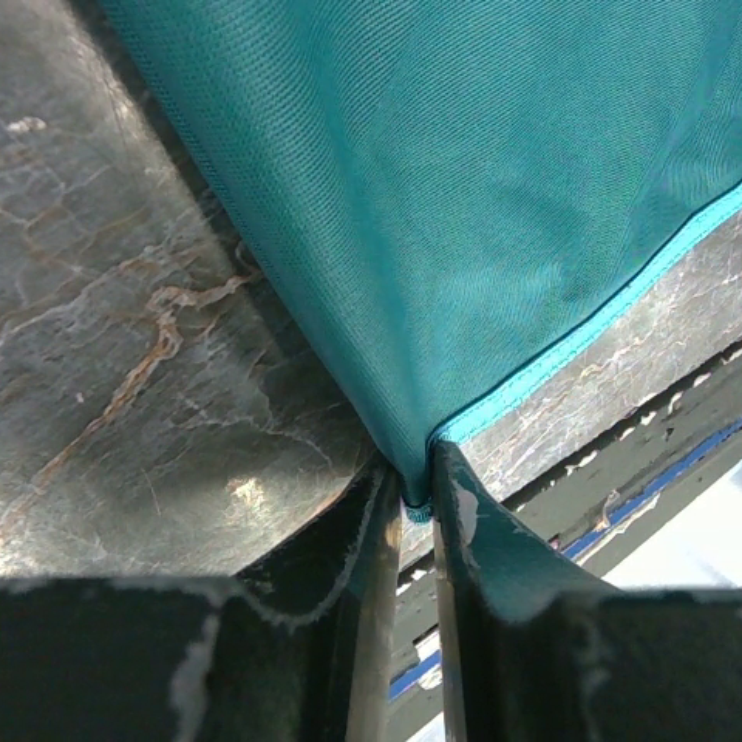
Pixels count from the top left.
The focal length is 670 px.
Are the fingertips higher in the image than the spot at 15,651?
Yes.
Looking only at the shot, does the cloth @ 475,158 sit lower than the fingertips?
No.
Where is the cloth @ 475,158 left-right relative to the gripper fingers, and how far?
11 millimeters right.
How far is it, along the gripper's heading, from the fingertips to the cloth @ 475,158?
19 millimeters.
